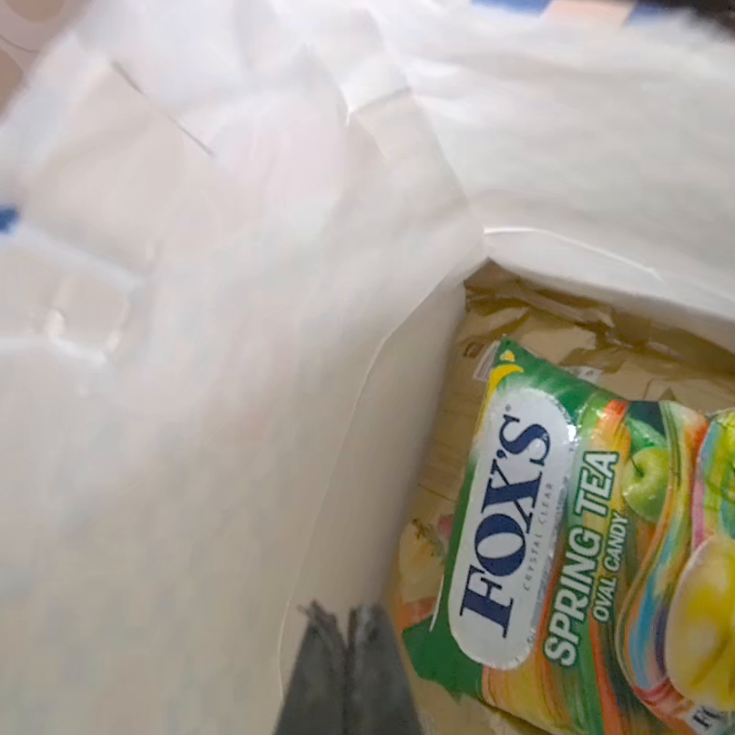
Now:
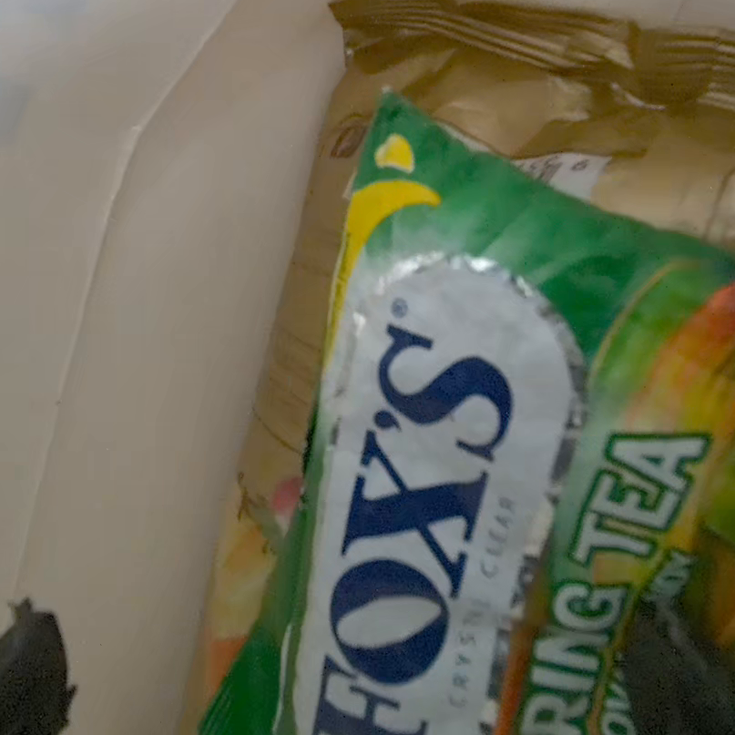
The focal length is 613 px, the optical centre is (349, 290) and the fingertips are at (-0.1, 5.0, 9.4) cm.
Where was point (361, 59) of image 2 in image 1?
[475, 306]
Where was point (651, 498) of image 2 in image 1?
[601, 481]
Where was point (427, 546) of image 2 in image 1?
[517, 509]
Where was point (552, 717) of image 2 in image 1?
[569, 603]
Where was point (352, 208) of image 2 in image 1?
[497, 381]
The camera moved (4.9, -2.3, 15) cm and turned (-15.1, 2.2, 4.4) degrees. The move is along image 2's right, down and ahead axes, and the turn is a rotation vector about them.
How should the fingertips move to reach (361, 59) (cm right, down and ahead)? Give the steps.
Match in image 1: (475, 306)
Lens distortion: small
Corrected for the turn = (475, 306) rotated by (15.1, -2.2, -4.4) degrees = (449, 133)
Shift in x = 449 - 361 = 88 px
Pixels from centre = 449 - 349 = 100 px
Depth = (focal length * move right - pixels from centre * move ahead) / shift = (613 * 4.9 - 100 * 15) / 88 = (3003.7 - 1500) / 88 = 1503.7 / 88 = 17.1 cm
Right of the camera ~ 0.3 cm
Down from the camera ~ -6.0 cm
Offset = (right, down, depth) - fingertips = (0.3, -6.0, 17.1) - (-0.1, 5.0, 9.4) = (0.4, -11.0, 7.7) cm
Between the fingers? no
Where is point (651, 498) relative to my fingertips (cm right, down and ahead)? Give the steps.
Match in image 1: (601, 481)
Lens distortion: small, but non-square pixels can throw off triangulation
Depth ~ 7.9 cm
Right of the camera ~ 3.9 cm
Down from the camera ~ 2.5 cm
Offset = (right, down, depth) - fingertips = (3.9, 2.5, 7.9) - (-0.1, 5.0, 9.4) = (4.0, -2.5, -1.5) cm
Between the fingers? no
